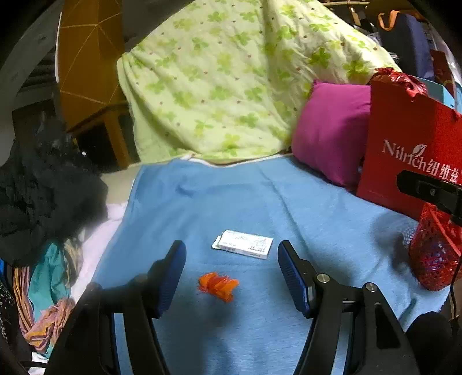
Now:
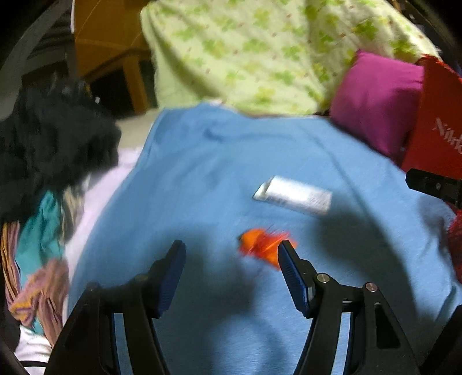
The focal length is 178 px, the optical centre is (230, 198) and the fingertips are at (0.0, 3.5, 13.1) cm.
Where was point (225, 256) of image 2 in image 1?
[189, 293]
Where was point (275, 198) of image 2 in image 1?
[226, 247]
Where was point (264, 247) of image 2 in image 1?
[214, 287]
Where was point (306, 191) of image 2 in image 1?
[250, 241]
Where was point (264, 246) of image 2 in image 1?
[215, 286]
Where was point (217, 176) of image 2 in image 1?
[185, 232]
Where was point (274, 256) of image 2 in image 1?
[222, 292]
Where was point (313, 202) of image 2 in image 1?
[253, 250]
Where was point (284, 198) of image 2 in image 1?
[232, 247]
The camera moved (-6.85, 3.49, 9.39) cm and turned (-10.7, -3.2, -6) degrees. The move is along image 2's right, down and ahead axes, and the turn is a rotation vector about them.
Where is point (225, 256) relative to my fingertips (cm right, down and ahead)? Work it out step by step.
Same point in image 1: (189, 293)
Lens distortion: too large to triangulate
Depth ≈ 23.3 cm
Right of the camera ≈ -0.7 cm
Down from the camera ≈ 7.9 cm
Offset = (right, down, depth) - fingertips = (-0.7, 7.9, 23.3) - (0.0, 3.5, 13.1) = (-0.7, 4.4, 10.2) cm
Between the fingers? no
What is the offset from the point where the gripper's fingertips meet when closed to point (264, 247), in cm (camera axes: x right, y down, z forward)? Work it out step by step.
Same point in image 1: (214, 287)
Lens distortion: too large to triangulate
Depth ≈ 21.3 cm
Right of the camera ≈ 4.2 cm
Down from the camera ≈ 6.2 cm
Offset = (right, down, depth) - fingertips = (4.2, 6.2, 21.3) - (0.0, 3.5, 13.1) = (4.2, 2.7, 8.2) cm
Between the fingers? no
